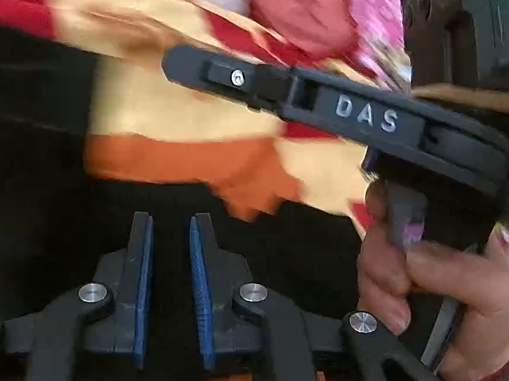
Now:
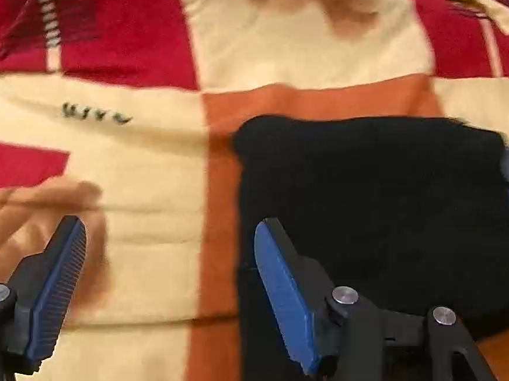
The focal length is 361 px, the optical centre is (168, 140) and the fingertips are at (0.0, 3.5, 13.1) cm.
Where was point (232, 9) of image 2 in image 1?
[103, 60]
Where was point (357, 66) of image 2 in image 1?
[209, 123]
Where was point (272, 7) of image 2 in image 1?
[139, 63]
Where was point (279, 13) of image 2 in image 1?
[145, 69]
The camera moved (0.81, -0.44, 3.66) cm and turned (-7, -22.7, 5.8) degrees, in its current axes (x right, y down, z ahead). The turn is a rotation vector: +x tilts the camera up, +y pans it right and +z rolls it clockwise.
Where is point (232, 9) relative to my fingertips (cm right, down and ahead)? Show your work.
Same point in image 1: (103, 60)
Lens distortion: small
Corrected for the turn = (103, 60) rotated by (7, 22.7, -5.8) degrees = (238, 11)
Disparity in x = 238 - 232 = 6 px, too small to triangulate
Depth by eye ≈ 31.2 cm
Right of the camera ≈ 5.9 cm
Down from the camera ≈ -12.1 cm
Offset = (right, down, depth) - fingertips = (5.9, -12.1, 31.2) - (0.0, 3.5, 13.1) = (5.9, -15.6, 18.1) cm
Between the fingers? no
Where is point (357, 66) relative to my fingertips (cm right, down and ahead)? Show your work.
Same point in image 1: (209, 123)
Lens distortion: too large to triangulate
Depth by eye ≈ 30.2 cm
Right of the camera ≈ 17.8 cm
Down from the camera ≈ -7.0 cm
Offset = (right, down, depth) - fingertips = (17.8, -7.0, 30.2) - (0.0, 3.5, 13.1) = (17.8, -10.5, 17.1) cm
Between the fingers? no
